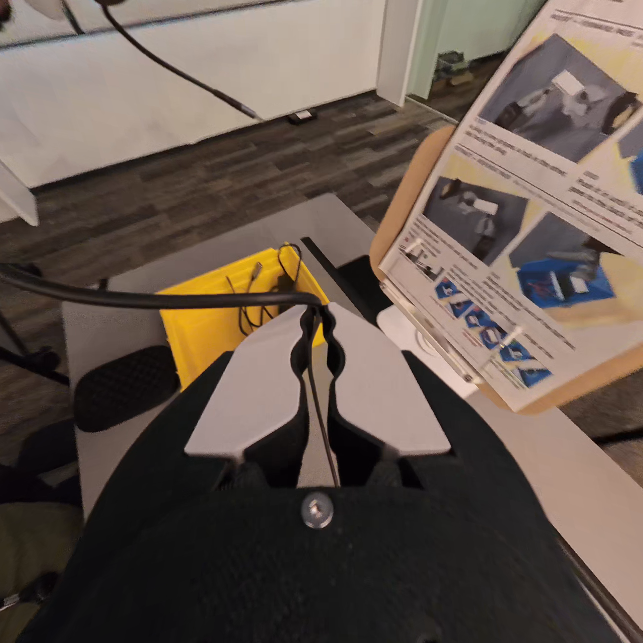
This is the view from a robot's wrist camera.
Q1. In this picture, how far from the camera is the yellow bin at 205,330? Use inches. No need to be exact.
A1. Along the camera's viewing axis, the yellow bin at 205,330 is 23 in out.

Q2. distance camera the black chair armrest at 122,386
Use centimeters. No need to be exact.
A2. Looking through the camera, the black chair armrest at 122,386 is about 51 cm away.

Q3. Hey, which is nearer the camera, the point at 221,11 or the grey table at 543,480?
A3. Of the point at 221,11 and the grey table at 543,480, the shallower in depth is the grey table at 543,480.

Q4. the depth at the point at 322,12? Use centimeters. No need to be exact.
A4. From the lens, the point at 322,12 is about 226 cm away.

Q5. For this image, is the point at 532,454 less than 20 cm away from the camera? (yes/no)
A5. no

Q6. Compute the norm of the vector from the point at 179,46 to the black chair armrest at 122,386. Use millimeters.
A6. The point at 179,46 and the black chair armrest at 122,386 are 2660 mm apart.

